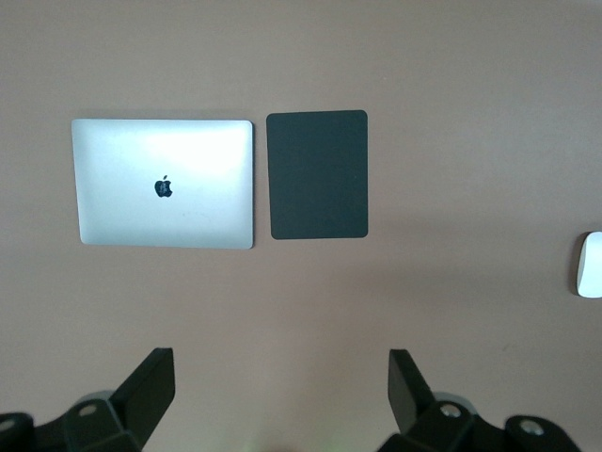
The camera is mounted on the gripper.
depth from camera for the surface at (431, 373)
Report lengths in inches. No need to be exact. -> Around 26 inches.
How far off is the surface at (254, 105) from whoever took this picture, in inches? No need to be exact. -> Around 23 inches.
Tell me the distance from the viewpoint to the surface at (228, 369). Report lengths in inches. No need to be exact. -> Around 26 inches.
